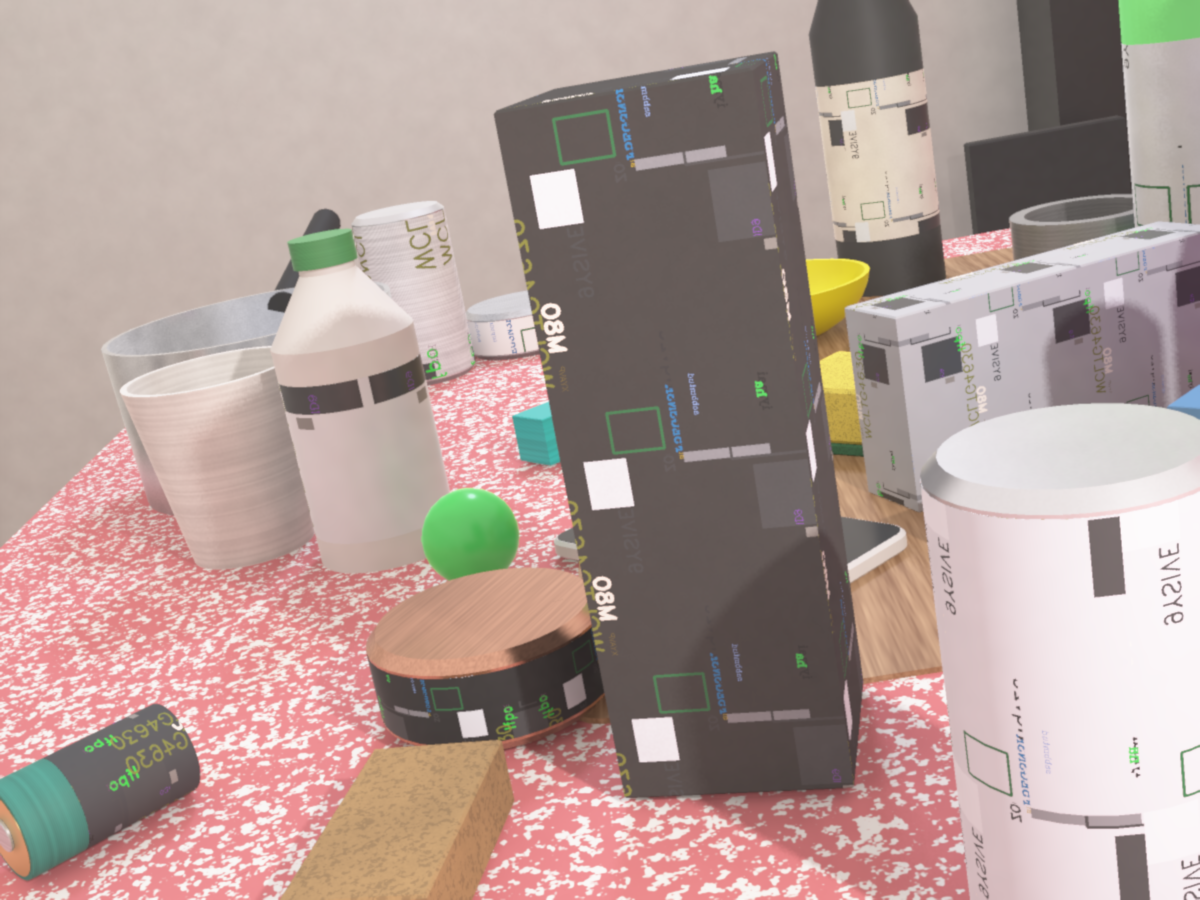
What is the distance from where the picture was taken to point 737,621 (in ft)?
1.389

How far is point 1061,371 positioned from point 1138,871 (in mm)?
364

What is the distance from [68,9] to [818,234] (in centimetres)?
171.6

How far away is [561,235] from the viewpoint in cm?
39.8

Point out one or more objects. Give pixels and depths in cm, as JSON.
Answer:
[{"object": "battery", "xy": [94, 789], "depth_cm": 47.2}]

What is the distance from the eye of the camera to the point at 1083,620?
30.4cm

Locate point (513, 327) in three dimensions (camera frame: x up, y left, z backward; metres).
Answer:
(0.089, 0.063, -1.069)

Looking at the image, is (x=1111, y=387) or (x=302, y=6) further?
(x=302, y=6)

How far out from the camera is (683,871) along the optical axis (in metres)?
0.411

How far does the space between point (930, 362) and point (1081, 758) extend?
1.072 ft

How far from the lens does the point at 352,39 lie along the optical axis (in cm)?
319.8

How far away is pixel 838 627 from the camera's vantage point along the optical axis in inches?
17.16

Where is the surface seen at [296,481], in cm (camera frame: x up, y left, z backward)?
(-1.6, 15.1, -73.8)

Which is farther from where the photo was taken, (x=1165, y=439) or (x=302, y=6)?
(x=302, y=6)

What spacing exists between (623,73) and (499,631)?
2.942 m

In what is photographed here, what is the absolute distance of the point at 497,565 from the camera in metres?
0.637

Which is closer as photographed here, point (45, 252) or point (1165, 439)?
point (1165, 439)

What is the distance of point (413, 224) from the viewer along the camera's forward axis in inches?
39.90
